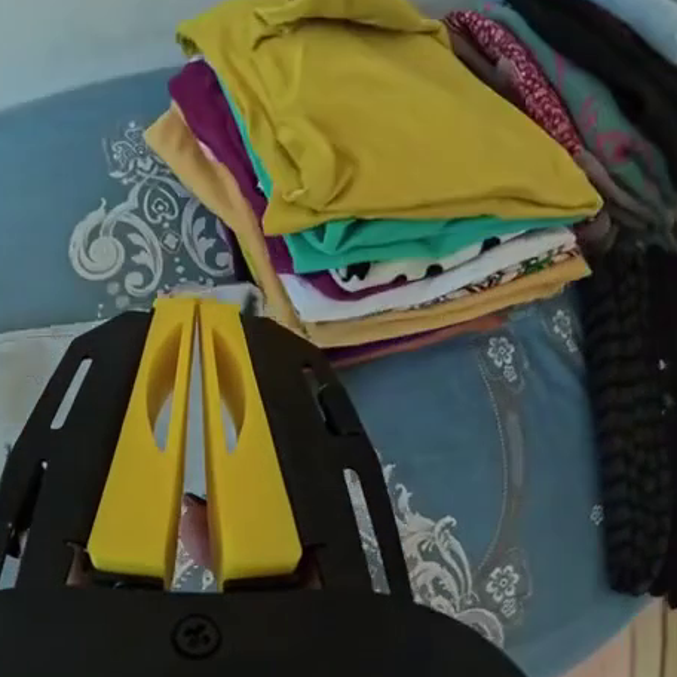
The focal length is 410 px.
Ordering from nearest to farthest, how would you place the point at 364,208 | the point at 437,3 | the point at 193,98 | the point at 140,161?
the point at 364,208 < the point at 193,98 < the point at 140,161 < the point at 437,3

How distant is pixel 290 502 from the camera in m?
0.07

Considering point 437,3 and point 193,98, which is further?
point 437,3

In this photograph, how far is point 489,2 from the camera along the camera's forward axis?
58.7cm

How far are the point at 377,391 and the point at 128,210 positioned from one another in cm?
36.8

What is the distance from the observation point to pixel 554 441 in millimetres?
494

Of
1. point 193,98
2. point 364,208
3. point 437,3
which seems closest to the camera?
point 364,208

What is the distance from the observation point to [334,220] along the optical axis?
10.19 inches

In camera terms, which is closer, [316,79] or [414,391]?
[316,79]

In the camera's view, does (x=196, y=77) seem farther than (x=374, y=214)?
Yes

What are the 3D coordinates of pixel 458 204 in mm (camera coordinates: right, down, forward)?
(88, -91, 287)

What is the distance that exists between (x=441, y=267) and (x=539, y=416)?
26.9 centimetres

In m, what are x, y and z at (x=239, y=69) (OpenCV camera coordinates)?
(-0.071, -0.233, 0.308)

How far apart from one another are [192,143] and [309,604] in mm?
441

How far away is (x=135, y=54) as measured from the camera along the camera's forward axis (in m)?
0.51

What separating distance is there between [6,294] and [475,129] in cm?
51.2

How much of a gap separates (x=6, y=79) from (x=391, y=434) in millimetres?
752

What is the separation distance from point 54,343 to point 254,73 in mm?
344

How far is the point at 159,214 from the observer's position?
1.505 ft

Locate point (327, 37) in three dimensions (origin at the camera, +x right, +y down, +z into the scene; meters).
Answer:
(0.008, -0.258, 0.311)

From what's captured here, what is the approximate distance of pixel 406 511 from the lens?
418 mm

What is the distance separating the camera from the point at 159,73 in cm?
55.1

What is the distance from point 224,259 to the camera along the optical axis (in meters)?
0.46
